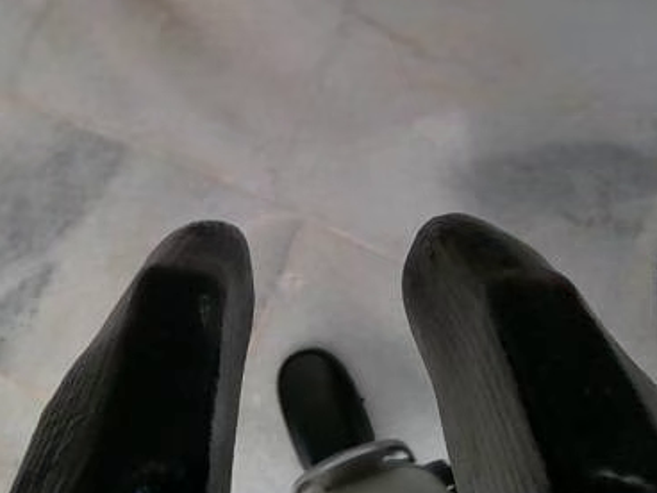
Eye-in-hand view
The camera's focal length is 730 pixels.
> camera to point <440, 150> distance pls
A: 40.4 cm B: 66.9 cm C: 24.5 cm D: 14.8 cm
B
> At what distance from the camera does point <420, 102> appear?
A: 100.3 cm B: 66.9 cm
B
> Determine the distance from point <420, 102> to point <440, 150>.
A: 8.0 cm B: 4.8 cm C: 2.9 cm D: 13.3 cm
B
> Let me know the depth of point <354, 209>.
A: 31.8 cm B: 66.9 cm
B
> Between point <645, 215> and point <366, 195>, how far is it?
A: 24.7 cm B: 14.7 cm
A
